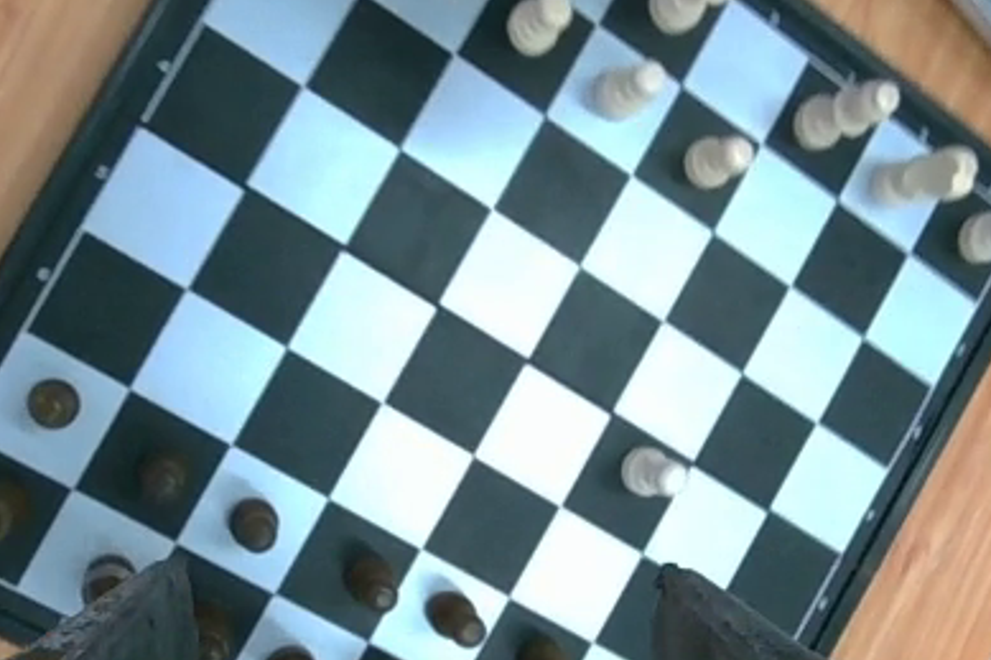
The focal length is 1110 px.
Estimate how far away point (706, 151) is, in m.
0.365
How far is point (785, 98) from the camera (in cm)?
38.1
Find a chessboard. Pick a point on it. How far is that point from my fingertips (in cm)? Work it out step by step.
Where the fingertips would meet: pixel (422, 589), depth ≈ 14.9 cm
Chessboard: pixel (385, 284), depth ≈ 35.5 cm
Forward = object depth − fingertip depth = 35.5 − 14.9 = 20.6 cm
Right of the fingertips ≈ -1.4 cm
Down from the fingertips ≈ -7.4 cm
Straight-line distance = √(forward² + right² + down²) = √(20.6² + (-1.4)² + (-7.4)²) = 21.9 cm
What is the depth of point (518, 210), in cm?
36.2
